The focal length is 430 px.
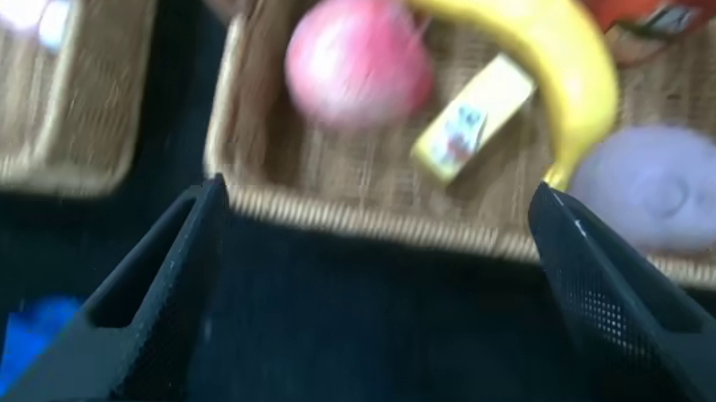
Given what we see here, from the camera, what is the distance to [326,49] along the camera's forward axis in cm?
19.5

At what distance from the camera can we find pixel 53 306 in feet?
0.813

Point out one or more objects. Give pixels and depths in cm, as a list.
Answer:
- apple [360,65]: 19.5 cm
- banana [523,40]: 22.0 cm
- small yellow packet [471,117]: 21.7 cm

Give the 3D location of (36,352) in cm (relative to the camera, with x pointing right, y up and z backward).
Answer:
(-17.5, -8.2, -22.4)

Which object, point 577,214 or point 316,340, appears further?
point 316,340

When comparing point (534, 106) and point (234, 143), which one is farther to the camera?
point (534, 106)

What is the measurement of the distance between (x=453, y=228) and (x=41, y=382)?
152 millimetres

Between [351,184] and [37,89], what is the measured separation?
21.0 centimetres

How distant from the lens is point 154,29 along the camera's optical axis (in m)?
0.277

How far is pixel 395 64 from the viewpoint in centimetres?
19.8

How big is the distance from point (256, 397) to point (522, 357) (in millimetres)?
155

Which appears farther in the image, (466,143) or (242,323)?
(242,323)

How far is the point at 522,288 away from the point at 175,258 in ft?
0.678

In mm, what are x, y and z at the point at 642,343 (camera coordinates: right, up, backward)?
(53, -26, -80)

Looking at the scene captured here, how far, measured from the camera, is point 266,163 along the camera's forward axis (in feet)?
0.829

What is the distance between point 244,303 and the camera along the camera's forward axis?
25.4cm

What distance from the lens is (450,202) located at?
0.251 m

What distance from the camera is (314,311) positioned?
25.1 cm
